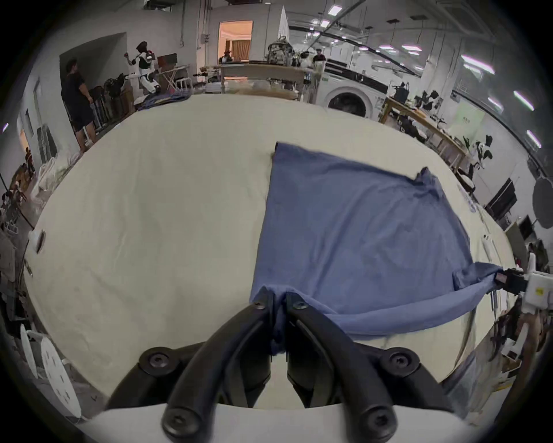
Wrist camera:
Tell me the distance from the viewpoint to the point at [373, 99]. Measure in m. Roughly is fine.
0.97 m, roughly.
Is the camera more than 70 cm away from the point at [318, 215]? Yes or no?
No.
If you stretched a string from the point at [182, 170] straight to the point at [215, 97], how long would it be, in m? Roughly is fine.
0.66 m
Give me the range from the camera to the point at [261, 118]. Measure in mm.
About 489 mm.
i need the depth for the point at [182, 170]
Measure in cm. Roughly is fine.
Around 29 cm.
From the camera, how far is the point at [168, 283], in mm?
About 176 mm from the camera.
